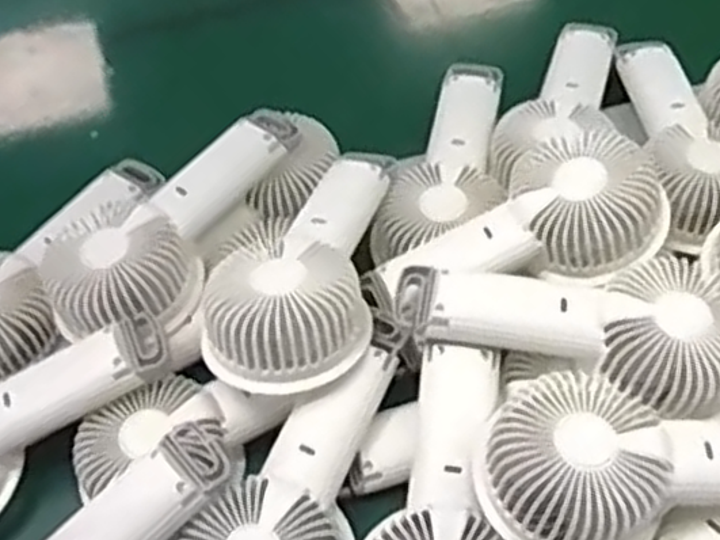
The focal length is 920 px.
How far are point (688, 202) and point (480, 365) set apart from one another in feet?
0.604

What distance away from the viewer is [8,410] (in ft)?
1.562

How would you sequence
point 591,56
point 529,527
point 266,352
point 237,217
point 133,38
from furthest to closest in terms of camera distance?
1. point 133,38
2. point 591,56
3. point 237,217
4. point 266,352
5. point 529,527

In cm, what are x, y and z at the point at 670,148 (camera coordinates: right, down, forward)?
(19.5, -7.6, 58.2)

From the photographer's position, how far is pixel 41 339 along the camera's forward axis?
544 millimetres

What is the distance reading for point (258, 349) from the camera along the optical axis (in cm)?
46.2

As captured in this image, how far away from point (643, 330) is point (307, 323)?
16.6 centimetres

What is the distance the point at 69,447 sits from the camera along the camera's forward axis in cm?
49.0

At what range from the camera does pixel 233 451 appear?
503mm

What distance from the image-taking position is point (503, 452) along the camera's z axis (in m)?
0.426

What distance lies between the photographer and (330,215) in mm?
527

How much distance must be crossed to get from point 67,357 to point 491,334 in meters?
0.224

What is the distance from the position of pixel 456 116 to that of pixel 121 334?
263 millimetres

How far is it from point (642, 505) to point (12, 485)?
31.9 cm

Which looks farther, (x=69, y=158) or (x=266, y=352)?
(x=69, y=158)

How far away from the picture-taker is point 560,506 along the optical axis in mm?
409

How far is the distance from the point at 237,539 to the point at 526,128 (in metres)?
0.317

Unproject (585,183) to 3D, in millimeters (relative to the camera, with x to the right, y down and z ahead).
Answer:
(123, -47, 504)

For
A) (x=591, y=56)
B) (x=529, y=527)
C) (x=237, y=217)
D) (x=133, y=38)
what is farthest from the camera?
(x=133, y=38)

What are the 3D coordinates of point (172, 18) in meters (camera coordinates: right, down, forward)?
(-0.156, -0.209, 0.774)

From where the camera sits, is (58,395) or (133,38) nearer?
(58,395)

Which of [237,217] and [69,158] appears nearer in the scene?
[237,217]

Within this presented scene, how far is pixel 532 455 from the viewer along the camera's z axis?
41.8cm
